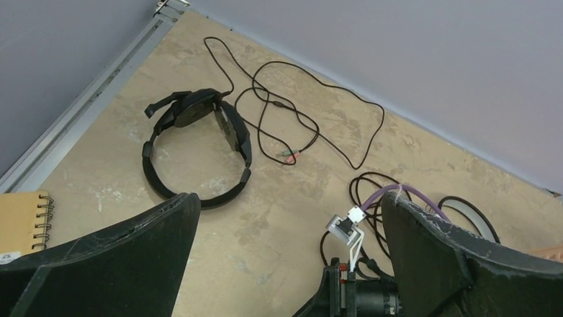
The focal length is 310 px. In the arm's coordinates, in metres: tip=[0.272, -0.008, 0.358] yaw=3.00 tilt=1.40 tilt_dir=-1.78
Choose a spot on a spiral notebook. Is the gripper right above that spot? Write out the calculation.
Spiral notebook: pixel (24, 209)
Where the gripper would land: (198, 289)
Error right in the picture ≈ -0.223 m
Error up in the picture ≈ 0.077 m
Picture right, in the arm's axes = (cos(yaw), sin(yaw)) = (cos(3.00), sin(3.00)) = (-0.990, 0.141)
Picture up, in the arm's axes = (-sin(yaw), cos(yaw)) = (-0.141, -0.990)
Move = error right * picture right + error up * picture up = -0.223 * (-0.990, 0.141) + 0.077 * (-0.141, -0.990) = (0.210, -0.108) m
Goal = tip + move = (0.272, -0.008) + (0.210, -0.108) = (0.482, -0.116) m
Length of the move = sqrt(0.210^2 + (-0.108)^2) = 0.236 m
Lined up (within 0.02 m)? 0.236 >= 0.02, so no
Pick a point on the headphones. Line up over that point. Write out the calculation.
Headphones: pixel (194, 104)
Where the gripper would land: (198, 289)
Error right in the picture ≈ -0.059 m
Error up in the picture ≈ 0.247 m
Picture right, in the arm's axes = (cos(yaw), sin(yaw)) = (cos(3.00), sin(3.00)) = (-0.990, 0.141)
Picture up, in the arm's axes = (-sin(yaw), cos(yaw)) = (-0.141, -0.990)
Move = error right * picture right + error up * picture up = -0.059 * (-0.990, 0.141) + 0.247 * (-0.141, -0.990) = (0.024, -0.253) m
Goal = tip + move = (0.272, -0.008) + (0.024, -0.253) = (0.296, -0.261) m
Length of the move = sqrt(0.024^2 + (-0.253)^2) = 0.254 m
Lined up before moving (within 0.02 m)? 0.254 >= 0.02, so no
